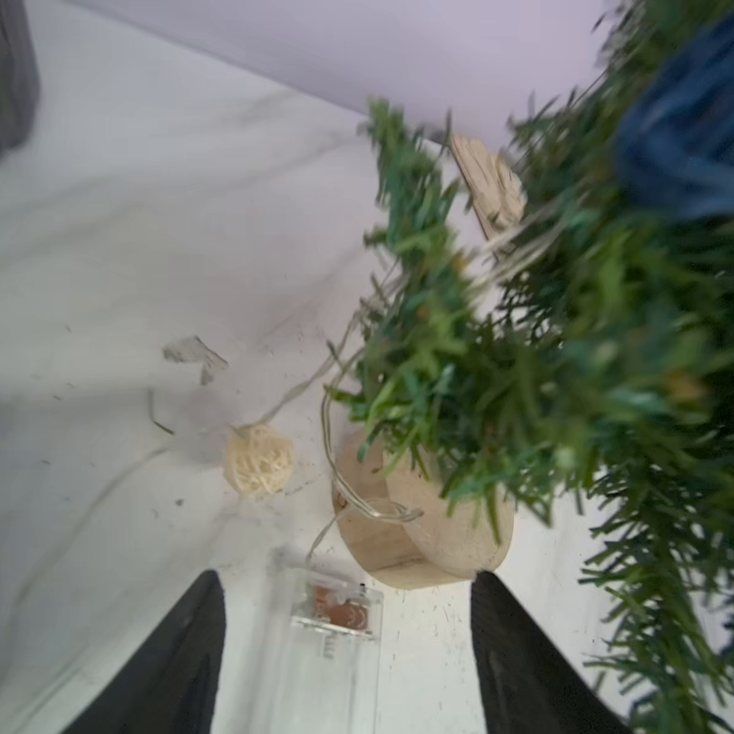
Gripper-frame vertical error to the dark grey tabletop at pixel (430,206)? I don't see any dark grey tabletop in this image.
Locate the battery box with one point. (335,626)
